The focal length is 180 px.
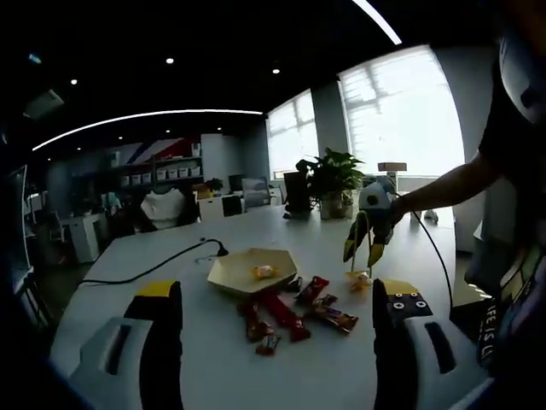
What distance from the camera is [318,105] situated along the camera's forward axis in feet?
9.038

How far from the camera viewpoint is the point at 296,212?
1111 mm

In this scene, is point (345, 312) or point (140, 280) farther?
point (140, 280)

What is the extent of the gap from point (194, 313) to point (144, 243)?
0.624 metres

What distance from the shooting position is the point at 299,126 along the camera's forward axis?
3346mm

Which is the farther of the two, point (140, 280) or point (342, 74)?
point (342, 74)

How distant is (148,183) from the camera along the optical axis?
12.455 ft

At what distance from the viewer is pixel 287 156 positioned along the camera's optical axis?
12.550 ft

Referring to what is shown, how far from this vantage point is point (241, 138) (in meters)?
5.290

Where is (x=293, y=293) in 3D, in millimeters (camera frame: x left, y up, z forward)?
(-30, -180, 326)

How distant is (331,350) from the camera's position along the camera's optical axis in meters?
0.173

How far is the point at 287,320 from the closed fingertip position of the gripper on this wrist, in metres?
0.177

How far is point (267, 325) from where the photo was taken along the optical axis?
225 mm

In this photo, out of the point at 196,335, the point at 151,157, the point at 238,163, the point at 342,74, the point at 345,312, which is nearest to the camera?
the point at 196,335

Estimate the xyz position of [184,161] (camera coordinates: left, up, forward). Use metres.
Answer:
(2.594, 1.138, 4.412)

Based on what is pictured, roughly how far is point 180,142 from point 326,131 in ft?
13.233

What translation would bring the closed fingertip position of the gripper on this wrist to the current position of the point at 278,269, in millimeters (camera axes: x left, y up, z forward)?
(-3, -112, 294)

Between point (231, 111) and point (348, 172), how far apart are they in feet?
11.241

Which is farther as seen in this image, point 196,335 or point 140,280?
point 140,280

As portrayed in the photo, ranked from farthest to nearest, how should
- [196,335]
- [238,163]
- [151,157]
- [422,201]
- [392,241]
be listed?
[238,163] > [151,157] > [392,241] > [422,201] > [196,335]

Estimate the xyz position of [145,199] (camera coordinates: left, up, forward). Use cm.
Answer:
(86.0, 2.3, 93.2)

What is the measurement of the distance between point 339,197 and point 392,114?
191.5 centimetres

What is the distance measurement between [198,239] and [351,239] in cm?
61.8

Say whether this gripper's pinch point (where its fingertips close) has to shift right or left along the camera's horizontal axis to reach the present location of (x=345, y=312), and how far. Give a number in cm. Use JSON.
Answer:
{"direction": "right", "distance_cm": 11.6}

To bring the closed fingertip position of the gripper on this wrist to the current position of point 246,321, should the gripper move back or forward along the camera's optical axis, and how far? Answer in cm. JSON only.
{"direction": "forward", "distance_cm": 11.5}

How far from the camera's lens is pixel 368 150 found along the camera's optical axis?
225.2cm

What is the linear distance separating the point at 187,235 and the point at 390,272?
0.825m
